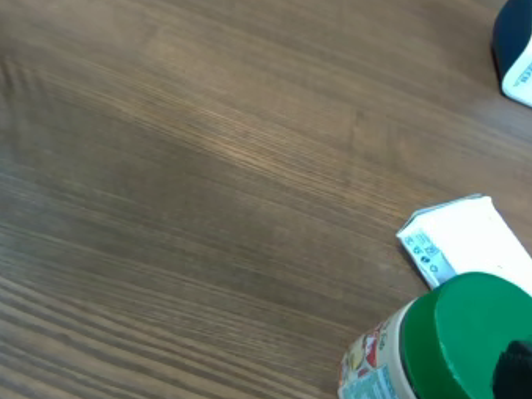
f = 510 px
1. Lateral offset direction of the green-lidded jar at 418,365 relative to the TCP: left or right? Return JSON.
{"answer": "right"}
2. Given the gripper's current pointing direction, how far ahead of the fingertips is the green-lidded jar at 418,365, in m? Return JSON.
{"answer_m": 0.075}
